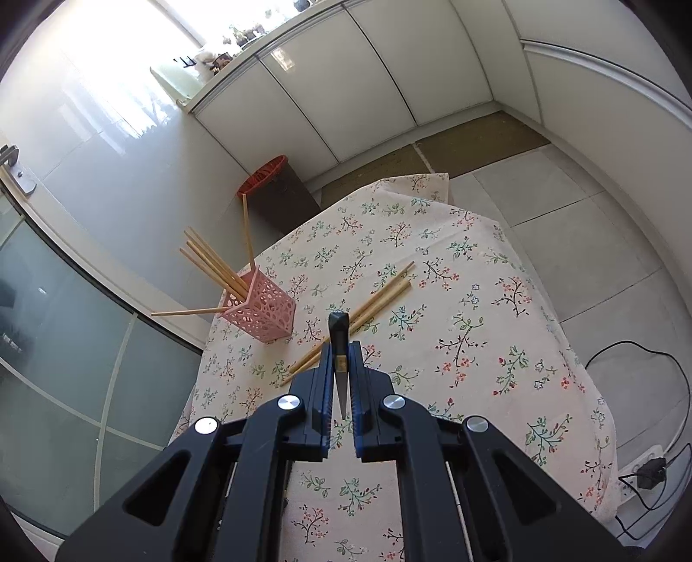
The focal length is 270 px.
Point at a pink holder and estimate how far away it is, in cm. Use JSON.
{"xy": [267, 313], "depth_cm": 39.2}
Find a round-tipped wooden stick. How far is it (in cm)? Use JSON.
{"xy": [361, 309], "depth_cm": 37.1}
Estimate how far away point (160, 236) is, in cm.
66.9
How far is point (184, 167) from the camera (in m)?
0.808
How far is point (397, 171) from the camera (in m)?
1.013
